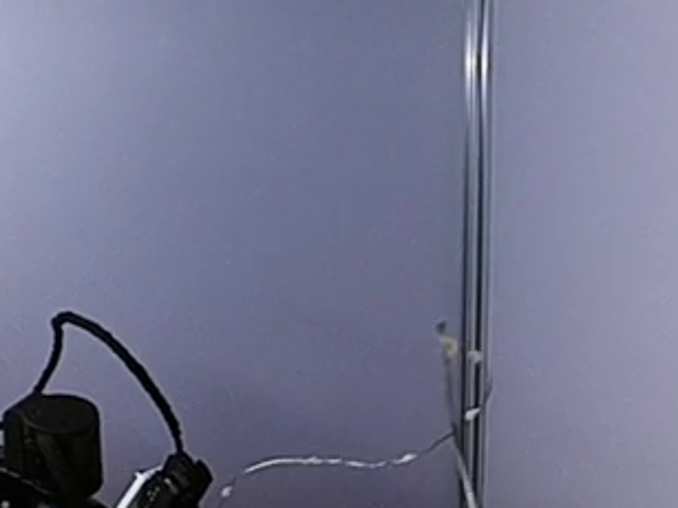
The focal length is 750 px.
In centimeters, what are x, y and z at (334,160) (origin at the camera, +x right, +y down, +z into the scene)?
(-0.6, -11.8, 94.1)

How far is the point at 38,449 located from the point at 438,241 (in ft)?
2.17

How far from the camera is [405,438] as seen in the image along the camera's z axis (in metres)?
1.08

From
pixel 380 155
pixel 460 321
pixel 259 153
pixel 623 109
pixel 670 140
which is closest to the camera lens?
pixel 670 140

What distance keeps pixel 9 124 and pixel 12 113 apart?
0.040 feet

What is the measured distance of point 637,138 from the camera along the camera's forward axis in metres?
0.76

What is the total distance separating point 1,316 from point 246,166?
0.34 metres

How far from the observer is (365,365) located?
1.02 m

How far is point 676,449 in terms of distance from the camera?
0.75 meters

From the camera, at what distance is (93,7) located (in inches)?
30.69

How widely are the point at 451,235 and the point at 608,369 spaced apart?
0.996ft

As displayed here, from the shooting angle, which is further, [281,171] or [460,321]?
[460,321]

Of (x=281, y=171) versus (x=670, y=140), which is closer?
(x=670, y=140)

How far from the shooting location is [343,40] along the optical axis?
2.990ft

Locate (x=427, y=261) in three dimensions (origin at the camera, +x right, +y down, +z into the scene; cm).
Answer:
(12.2, 1.1, 103.4)

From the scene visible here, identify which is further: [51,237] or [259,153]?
[259,153]

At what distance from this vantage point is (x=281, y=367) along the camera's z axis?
0.97 meters

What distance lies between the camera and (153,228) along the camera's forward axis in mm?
865

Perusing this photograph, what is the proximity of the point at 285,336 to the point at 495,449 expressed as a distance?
1.200ft

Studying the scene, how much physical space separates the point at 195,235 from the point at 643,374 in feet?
1.78

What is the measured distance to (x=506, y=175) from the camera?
3.231 ft

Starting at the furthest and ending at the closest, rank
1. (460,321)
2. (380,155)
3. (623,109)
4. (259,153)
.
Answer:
(460,321)
(380,155)
(259,153)
(623,109)

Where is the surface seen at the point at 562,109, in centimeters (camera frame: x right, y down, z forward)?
(27.0, -17.4, 86.9)
